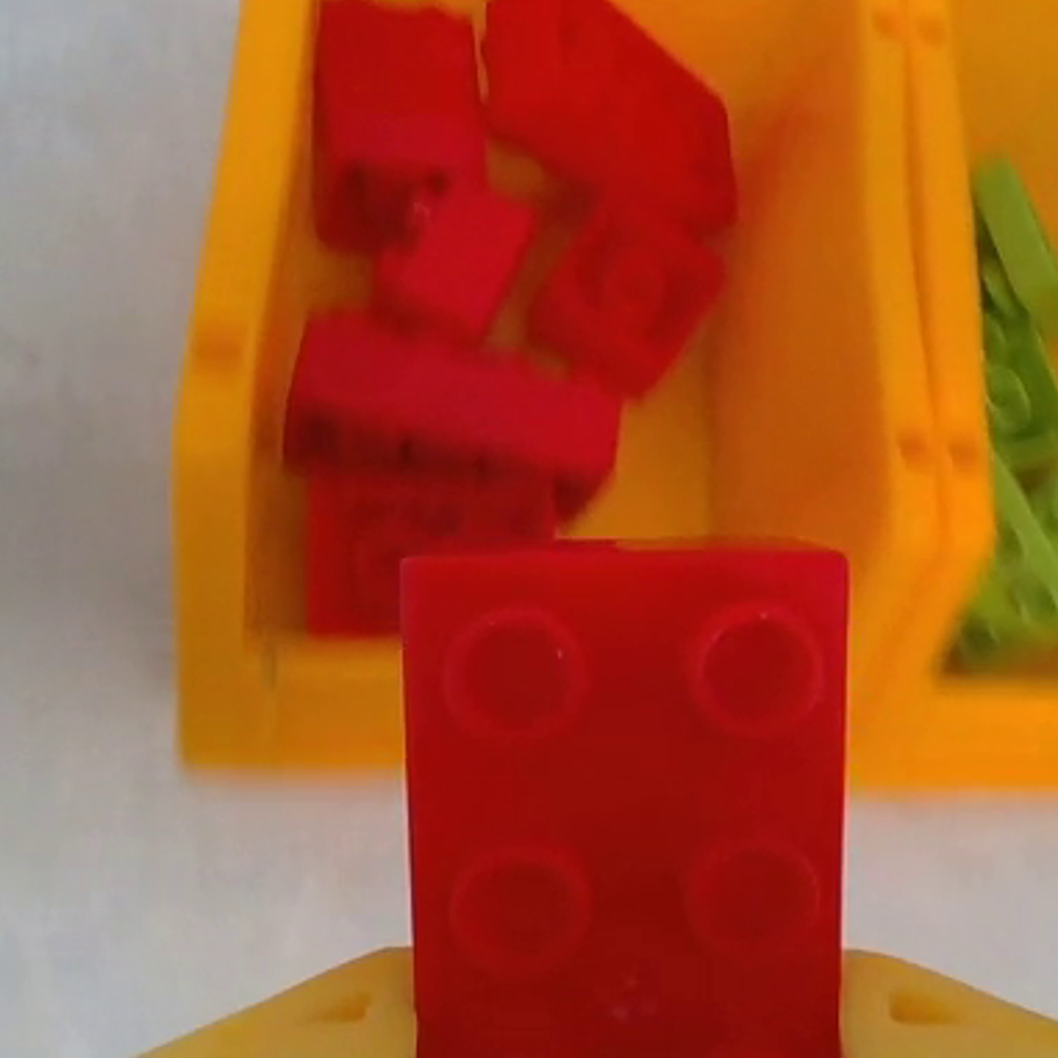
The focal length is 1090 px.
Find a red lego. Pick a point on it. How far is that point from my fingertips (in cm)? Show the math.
Where the fingertips would meet: at (632, 1018), depth ≈ 9.3 cm
Red lego: at (623, 715), depth ≈ 6.8 cm
Forward = object depth - fingertip depth = 6.8 - 9.3 = -2.5 cm
Right of the fingertips ≈ -0.1 cm
Down from the fingertips ≈ -2.8 cm
Distance = √(forward² + right² + down²) = √((-2.5)² + (-0.1)² + (-2.8)²) = 3.8 cm
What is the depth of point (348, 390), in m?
0.202
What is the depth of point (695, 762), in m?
0.069
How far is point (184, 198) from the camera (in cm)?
23.7
